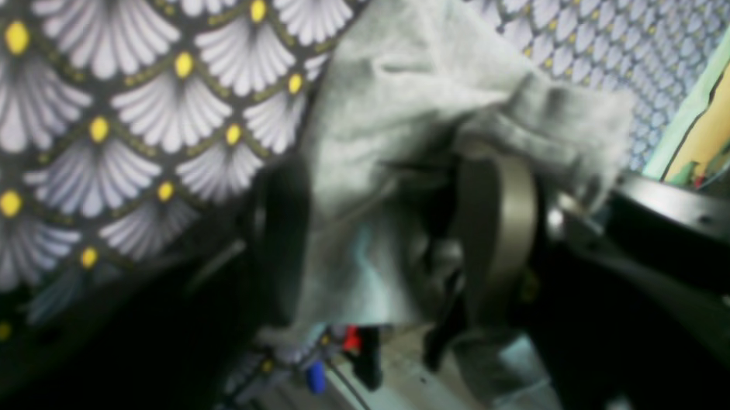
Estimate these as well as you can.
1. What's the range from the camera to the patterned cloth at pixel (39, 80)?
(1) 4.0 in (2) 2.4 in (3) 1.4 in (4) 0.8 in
(1)
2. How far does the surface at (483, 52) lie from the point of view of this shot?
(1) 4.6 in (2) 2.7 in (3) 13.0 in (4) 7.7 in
(4)
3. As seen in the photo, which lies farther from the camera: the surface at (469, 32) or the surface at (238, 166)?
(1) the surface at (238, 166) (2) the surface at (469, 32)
(2)
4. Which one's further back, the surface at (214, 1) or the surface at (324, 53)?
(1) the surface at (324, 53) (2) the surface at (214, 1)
(1)
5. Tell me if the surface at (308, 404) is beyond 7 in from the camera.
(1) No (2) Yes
(2)
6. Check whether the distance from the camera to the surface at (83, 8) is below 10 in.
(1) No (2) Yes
(2)
